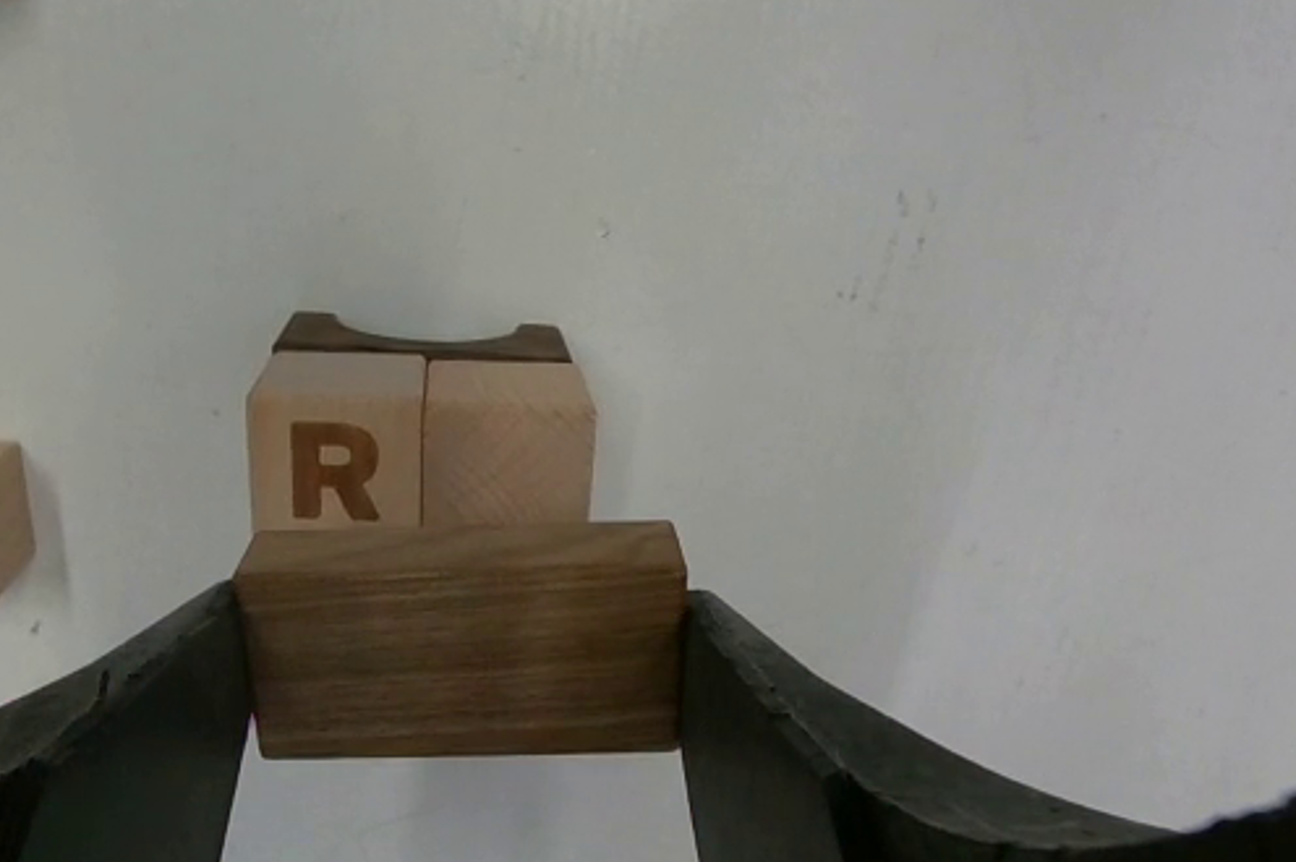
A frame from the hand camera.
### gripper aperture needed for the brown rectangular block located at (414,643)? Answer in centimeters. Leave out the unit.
3.2

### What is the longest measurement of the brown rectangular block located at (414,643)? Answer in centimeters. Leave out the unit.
5.8

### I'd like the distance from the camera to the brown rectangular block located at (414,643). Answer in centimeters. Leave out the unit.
13.8

